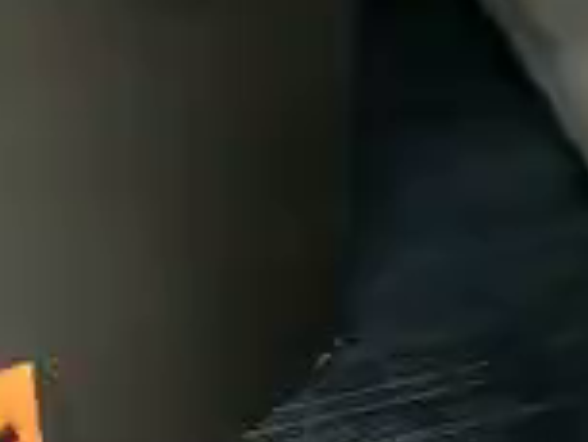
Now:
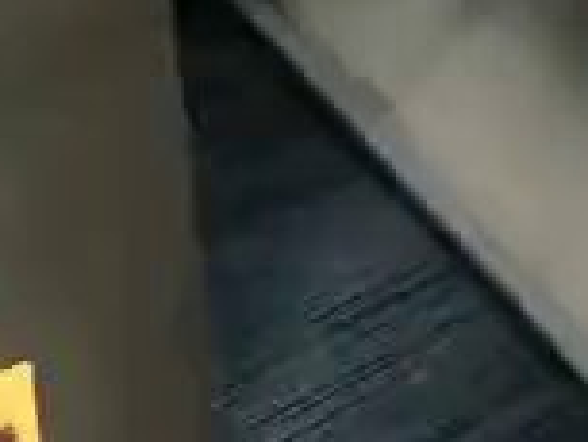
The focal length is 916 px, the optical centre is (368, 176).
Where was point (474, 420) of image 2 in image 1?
[565, 321]
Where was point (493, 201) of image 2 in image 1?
out of view
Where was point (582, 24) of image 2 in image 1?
out of view
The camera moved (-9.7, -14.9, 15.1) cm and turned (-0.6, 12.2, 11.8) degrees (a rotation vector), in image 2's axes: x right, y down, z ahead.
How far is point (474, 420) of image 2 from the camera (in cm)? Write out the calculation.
In image 1: (565, 321)
Lens distortion: small
With the camera's turn undone = (565, 321) rotated by (0.6, -12.2, -11.8) degrees = (392, 285)
Shift in y = 285 − 420 = -135 px
Pixels from centre = 285 − 176 = 109 px
Depth = (focal length × move down − pixels from centre × move ahead) / shift = (916 × (-14.9) − 109 × 15.1) / (-135) = (-13648.4 − 1645.9) / (-135) = -15294.3 / (-135) = 113.3 cm
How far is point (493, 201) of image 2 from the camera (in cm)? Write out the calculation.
In image 1: out of view, so can't triangulate
Depth ≈ 128.5 cm
